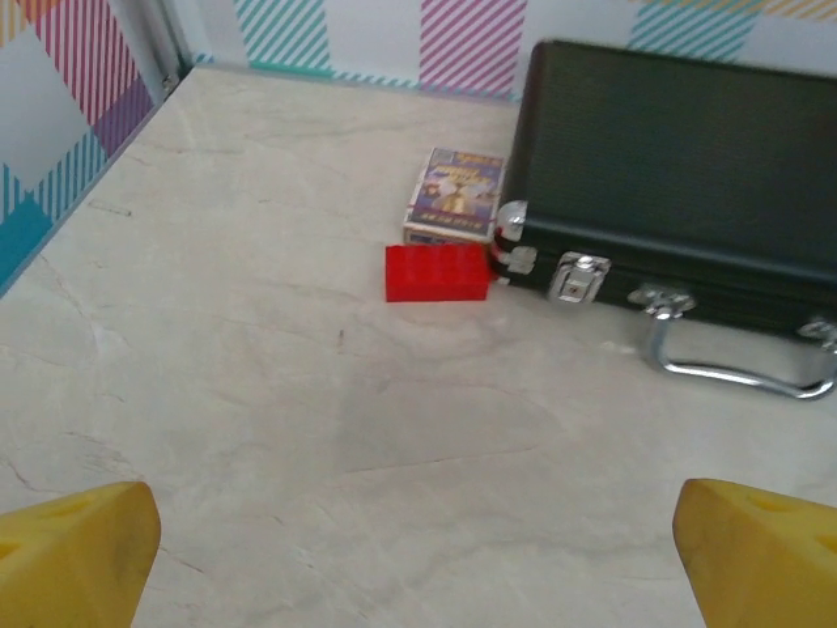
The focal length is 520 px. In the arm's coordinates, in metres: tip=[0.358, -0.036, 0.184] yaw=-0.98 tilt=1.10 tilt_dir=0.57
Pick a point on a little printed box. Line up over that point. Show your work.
Little printed box: pixel (457, 195)
Going straight down, the gripper lands at: (403, 620)
Gap right in the picture ≈ 0.036 m
Gap up in the picture ≈ 0.251 m
Picture right, in the arm's axes = (cos(yaw), sin(yaw)) = (cos(-0.98), sin(-0.98)) = (0.557, -0.830)
Picture up, in the arm's axes = (-sin(yaw), cos(yaw)) = (0.830, 0.557)
Move = gap right × picture right + gap up × picture up = 0.036 × (0.557, -0.830) + 0.251 × (0.830, 0.557) = (0.228, 0.110) m
Goal = tip + move = (0.358, -0.036) + (0.228, 0.110) = (0.586, 0.074) m
Length of the move = √(0.228² + 0.110²) = 0.253 m
Already lined up (within 0.02 m)? 0.253 ≥ 0.02, so no
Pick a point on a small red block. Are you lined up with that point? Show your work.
Small red block: pixel (434, 274)
Going straight down, the gripper lands at: (403, 620)
Gap right in the picture ≈ 0.018 m
Gap up in the picture ≈ 0.182 m
Picture right, in the arm's axes = (cos(yaw), sin(yaw)) = (cos(-0.98), sin(-0.98)) = (0.557, -0.830)
Picture up, in the arm's axes = (-sin(yaw), cos(yaw)) = (0.830, 0.557)
Move = gap right × picture right + gap up × picture up = 0.018 × (0.557, -0.830) + 0.182 × (0.830, 0.557) = (0.161, 0.086) m
Goal = tip + move = (0.358, -0.036) + (0.161, 0.086) = (0.519, 0.050) m
Length of the move = √(0.161² + 0.086²) = 0.183 m
Lined up (within 0.02 m)? 0.183 ≥ 0.02, so no
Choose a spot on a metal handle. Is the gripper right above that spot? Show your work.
Metal handle: pixel (733, 373)
Going straight down, the gripper lands at: (403, 620)
Gap right in the picture ≈ 0.185 m
Gap up in the picture ≈ 0.117 m
Picture right, in the arm's axes = (cos(yaw), sin(yaw)) = (cos(-0.98), sin(-0.98)) = (0.557, -0.830)
Picture up, in the arm's axes = (-sin(yaw), cos(yaw)) = (0.830, 0.557)
Move = gap right × picture right + gap up × picture up = 0.185 × (0.557, -0.830) + 0.117 × (0.830, 0.557) = (0.200, -0.088) m
Goal = tip + move = (0.358, -0.036) + (0.200, -0.088) = (0.558, -0.124) m
Length of the move = √(0.200² + (-0.088)²) = 0.219 m
Lined up (within 0.02 m)? 0.219 ≥ 0.02, so no
